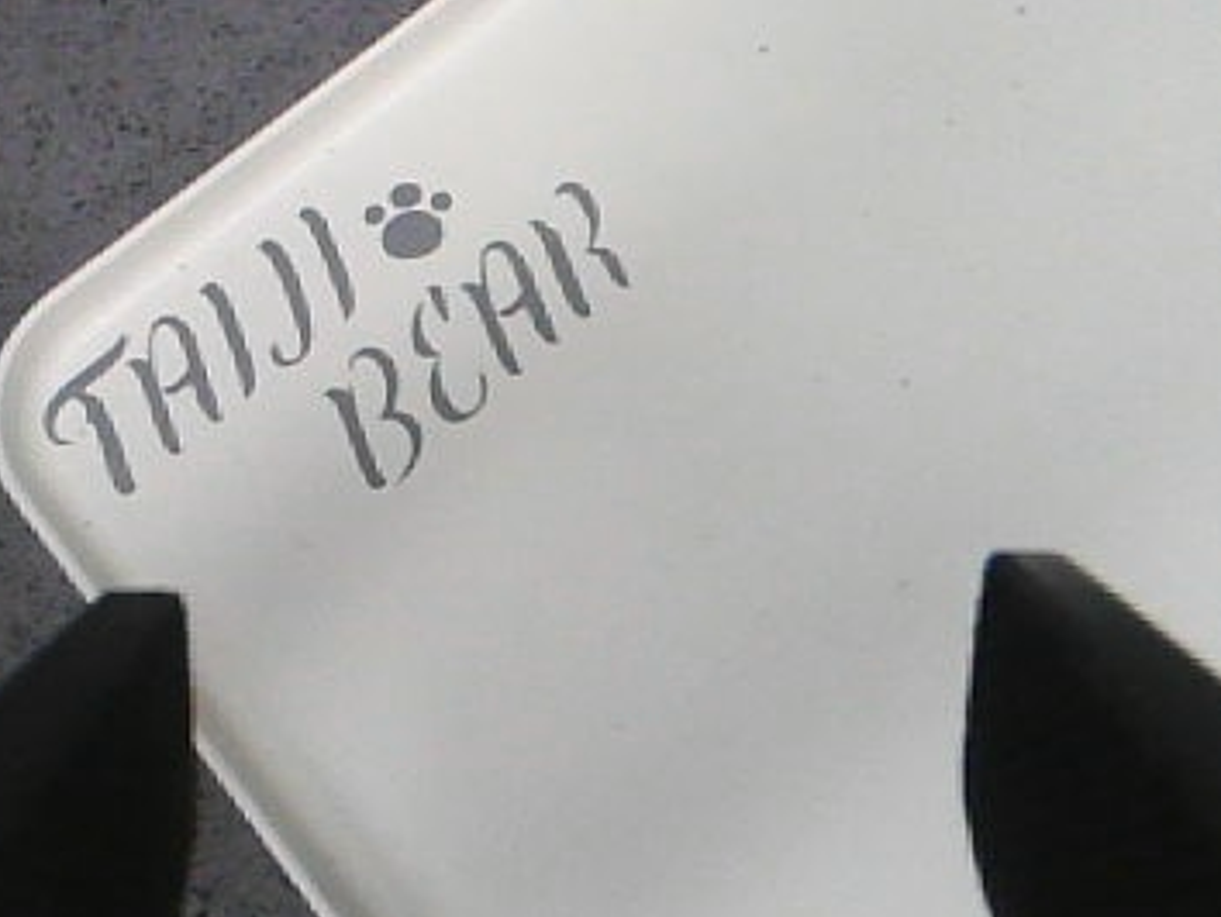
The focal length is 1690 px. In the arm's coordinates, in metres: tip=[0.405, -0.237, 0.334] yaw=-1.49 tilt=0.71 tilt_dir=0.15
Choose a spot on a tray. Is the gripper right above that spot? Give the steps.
Tray: at (1050, 122)
Going straight down, the gripper lands at: (616, 781)
Gap right in the picture ≈ 0.104 m
Gap up in the picture ≈ 0.150 m
Picture right, in the arm's axes = (cos(yaw), sin(yaw)) = (cos(-1.49), sin(-1.49)) = (0.081, -0.997)
Picture up, in the arm's axes = (-sin(yaw), cos(yaw)) = (0.997, 0.081)
Move = gap right * picture right + gap up * picture up = 0.104 * (0.081, -0.997) + 0.150 * (0.997, 0.081) = (0.158, -0.092) m
New position = tip + move = (0.405, -0.237) + (0.158, -0.092) = (0.563, -0.329) m
Distance to move = sqrt(0.158^2 + (-0.092)^2) = 0.183 m
Lined up (within 0.02 m)? 0.183 >= 0.02, so no
